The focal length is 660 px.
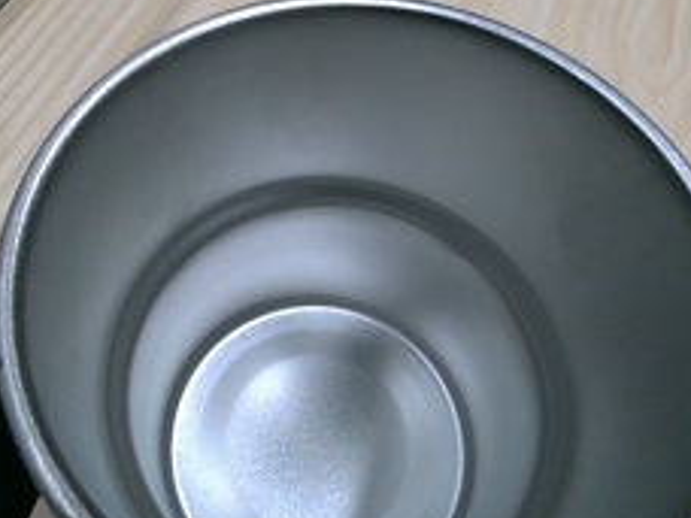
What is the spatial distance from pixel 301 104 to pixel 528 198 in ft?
0.109

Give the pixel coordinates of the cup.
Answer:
[377, 310]

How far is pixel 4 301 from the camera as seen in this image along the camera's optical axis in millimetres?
56

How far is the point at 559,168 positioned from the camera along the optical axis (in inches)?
3.35

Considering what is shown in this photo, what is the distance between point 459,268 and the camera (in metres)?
0.105

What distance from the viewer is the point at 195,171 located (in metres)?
0.088

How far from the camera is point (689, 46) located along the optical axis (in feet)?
0.714

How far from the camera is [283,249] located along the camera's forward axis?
109mm

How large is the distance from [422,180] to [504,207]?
0.49 inches

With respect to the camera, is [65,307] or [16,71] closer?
[65,307]

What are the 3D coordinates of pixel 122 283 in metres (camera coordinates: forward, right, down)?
(0.084, -0.029, 0.003)

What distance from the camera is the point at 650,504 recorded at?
67 millimetres

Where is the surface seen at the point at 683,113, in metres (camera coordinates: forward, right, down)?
(0.203, 0.101, -0.044)

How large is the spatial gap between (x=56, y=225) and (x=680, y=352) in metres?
0.067

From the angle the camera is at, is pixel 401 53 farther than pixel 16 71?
No

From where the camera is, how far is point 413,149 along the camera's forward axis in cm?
9.6

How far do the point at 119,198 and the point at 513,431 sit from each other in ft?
0.212

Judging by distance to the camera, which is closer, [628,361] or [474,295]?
[628,361]
